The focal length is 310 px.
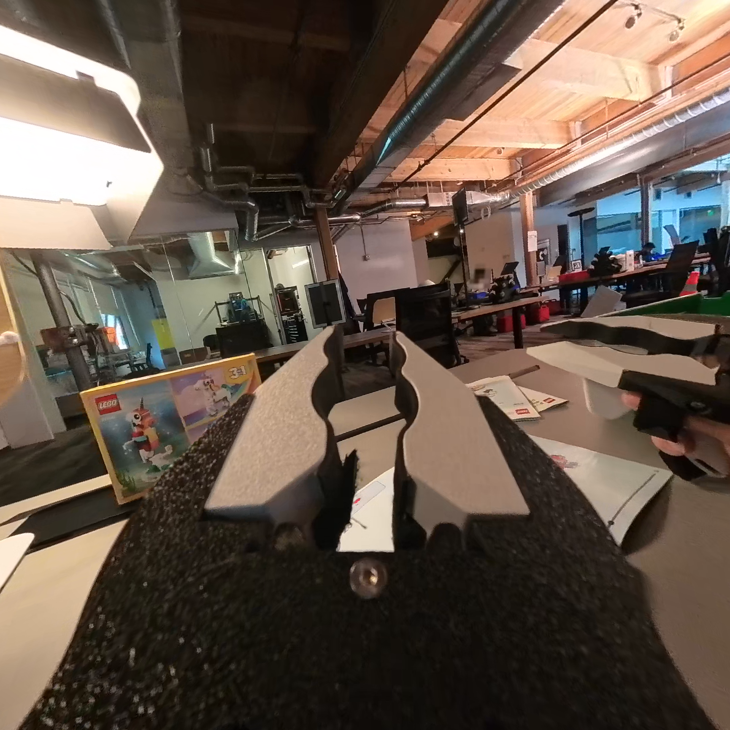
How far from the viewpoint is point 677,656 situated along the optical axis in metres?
0.139

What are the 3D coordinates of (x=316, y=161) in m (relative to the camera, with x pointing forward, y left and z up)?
(4.414, 0.704, 2.935)

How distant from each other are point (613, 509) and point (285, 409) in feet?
0.830

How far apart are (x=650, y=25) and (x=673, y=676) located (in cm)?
608.7

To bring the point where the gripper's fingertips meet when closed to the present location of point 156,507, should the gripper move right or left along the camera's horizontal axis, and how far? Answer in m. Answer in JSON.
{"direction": "left", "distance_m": 0.044}

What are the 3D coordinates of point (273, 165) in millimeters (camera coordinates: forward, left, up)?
(4566, 1369, 2967)

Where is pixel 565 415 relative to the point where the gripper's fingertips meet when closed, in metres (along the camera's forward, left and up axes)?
(0.235, -0.253, -0.079)

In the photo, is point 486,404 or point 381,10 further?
point 381,10

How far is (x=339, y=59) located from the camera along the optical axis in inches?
124.04

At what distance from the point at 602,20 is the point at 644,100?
64.83 inches

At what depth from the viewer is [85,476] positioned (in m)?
2.457

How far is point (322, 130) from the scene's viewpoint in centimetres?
383.5

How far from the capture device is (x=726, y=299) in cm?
45.0

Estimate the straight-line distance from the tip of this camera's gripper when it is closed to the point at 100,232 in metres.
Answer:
0.629

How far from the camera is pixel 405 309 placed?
2.136 metres

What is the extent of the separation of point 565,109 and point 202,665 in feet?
23.274

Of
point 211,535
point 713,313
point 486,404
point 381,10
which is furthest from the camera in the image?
point 381,10

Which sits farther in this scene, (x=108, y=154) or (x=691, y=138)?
(x=691, y=138)

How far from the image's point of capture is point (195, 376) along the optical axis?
39.1 cm

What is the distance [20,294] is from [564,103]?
8358 millimetres

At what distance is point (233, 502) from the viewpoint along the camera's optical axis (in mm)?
64

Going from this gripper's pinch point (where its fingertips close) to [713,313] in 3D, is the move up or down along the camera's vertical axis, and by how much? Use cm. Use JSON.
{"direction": "up", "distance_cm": 6.3}

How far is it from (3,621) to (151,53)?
3160 millimetres

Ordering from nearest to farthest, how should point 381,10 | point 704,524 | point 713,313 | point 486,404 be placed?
point 486,404 → point 704,524 → point 713,313 → point 381,10

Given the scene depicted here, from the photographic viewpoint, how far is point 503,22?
207.8 cm

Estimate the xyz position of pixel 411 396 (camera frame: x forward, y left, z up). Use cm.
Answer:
(9.7, -1.5, -1.0)

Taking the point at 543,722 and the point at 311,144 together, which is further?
the point at 311,144
